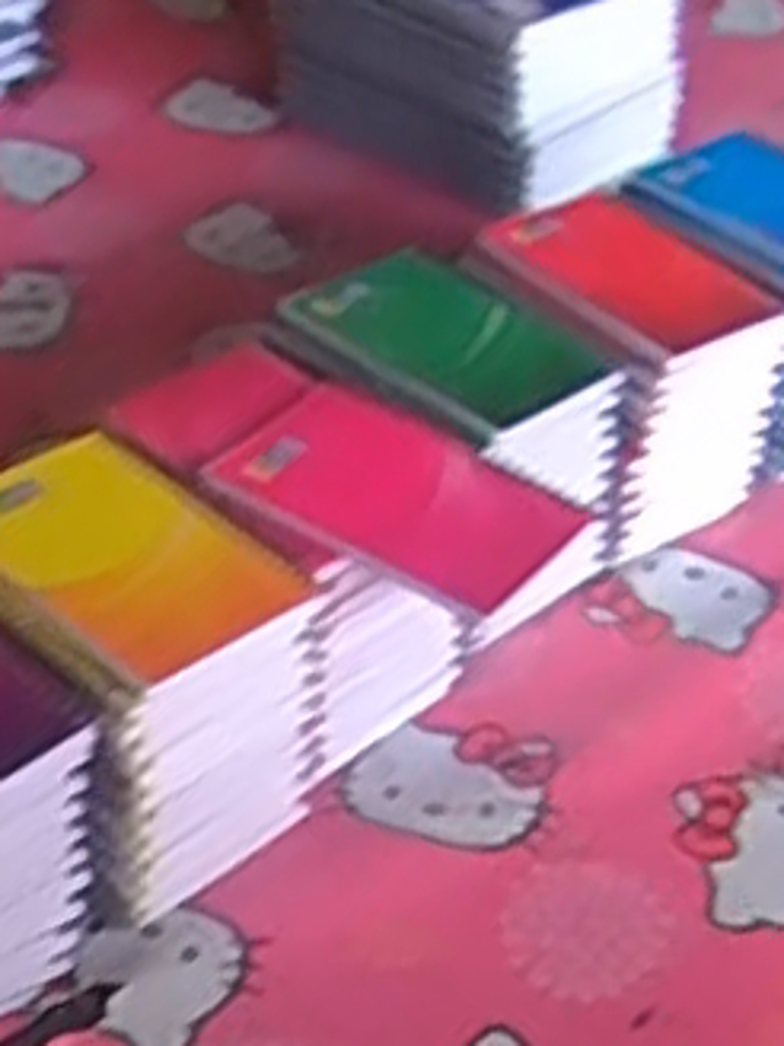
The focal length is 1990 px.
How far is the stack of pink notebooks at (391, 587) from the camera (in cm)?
80.3
